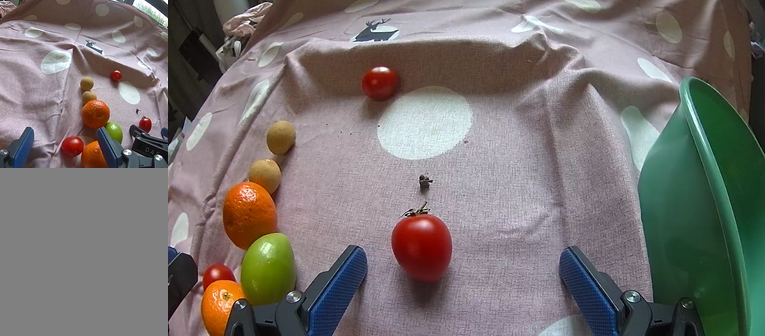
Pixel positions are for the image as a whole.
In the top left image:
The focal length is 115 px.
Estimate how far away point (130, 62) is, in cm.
33.1
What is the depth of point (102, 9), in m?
0.392
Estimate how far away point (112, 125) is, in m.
0.155
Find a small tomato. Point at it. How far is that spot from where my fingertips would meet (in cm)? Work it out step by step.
Where the fingertips would meet: at (66, 130), depth ≈ 13.1 cm
Small tomato: at (72, 146), depth ≈ 12.9 cm
Ahead = object depth - fingertip depth = 12.9 - 13.1 = -0.2 cm
Right of the fingertips ≈ 0.7 cm
Down from the fingertips ≈ 2.0 cm
Total distance = √(ahead² + right² + down²) = √((-0.2)² + 0.7² + 2.0²) = 2.1 cm
